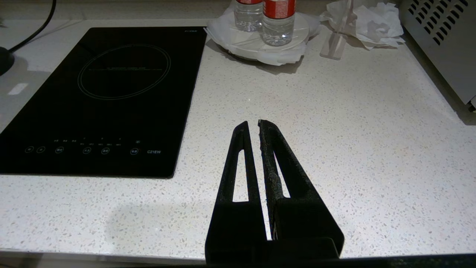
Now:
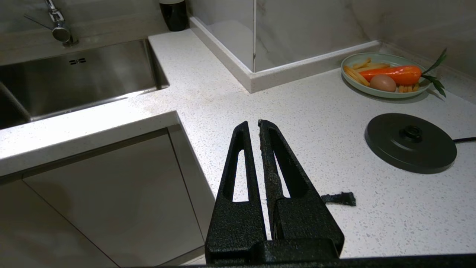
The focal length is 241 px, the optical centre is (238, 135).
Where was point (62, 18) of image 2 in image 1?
out of view
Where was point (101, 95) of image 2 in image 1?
out of view
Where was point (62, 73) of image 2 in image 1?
out of view
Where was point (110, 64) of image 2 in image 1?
out of view
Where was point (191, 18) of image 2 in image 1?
out of view
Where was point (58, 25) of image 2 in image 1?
out of view
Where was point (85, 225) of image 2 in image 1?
out of view
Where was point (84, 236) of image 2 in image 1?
out of view
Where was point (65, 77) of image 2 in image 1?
out of view
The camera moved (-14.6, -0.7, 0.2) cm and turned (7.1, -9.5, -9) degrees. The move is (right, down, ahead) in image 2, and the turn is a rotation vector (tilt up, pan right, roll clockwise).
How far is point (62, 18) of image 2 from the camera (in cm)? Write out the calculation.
In image 1: out of view, so can't triangulate
Depth ≈ 74.8 cm
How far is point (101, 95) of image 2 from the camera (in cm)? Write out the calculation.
In image 1: out of view, so can't triangulate
Depth ≈ 92.1 cm
